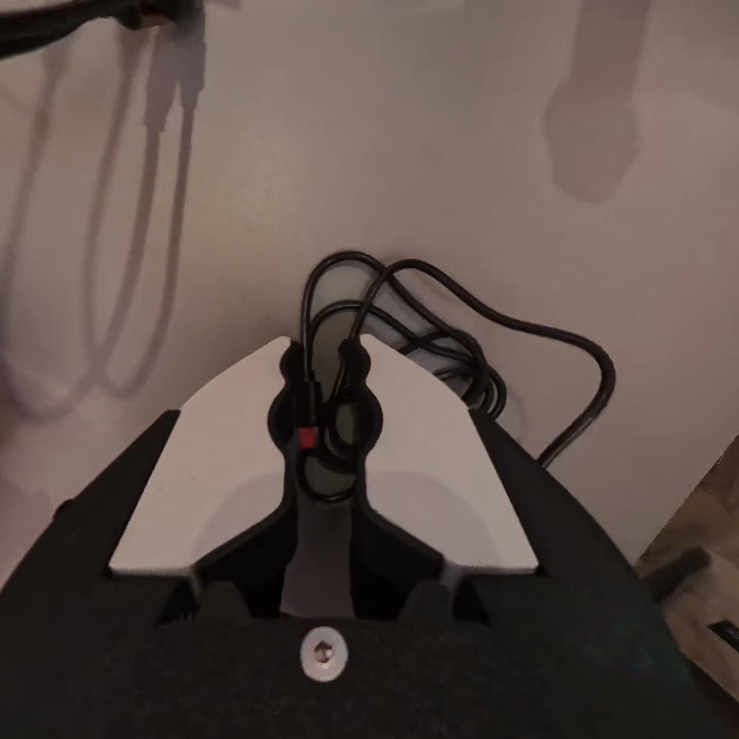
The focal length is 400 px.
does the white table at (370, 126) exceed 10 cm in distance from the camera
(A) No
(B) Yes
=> (B) Yes
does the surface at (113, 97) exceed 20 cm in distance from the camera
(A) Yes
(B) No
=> (B) No
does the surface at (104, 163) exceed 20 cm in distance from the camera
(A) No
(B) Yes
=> (A) No
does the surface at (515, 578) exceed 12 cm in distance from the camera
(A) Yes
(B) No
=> (B) No
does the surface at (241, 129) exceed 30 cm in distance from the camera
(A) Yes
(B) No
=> (B) No
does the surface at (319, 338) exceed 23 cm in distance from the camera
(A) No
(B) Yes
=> (A) No
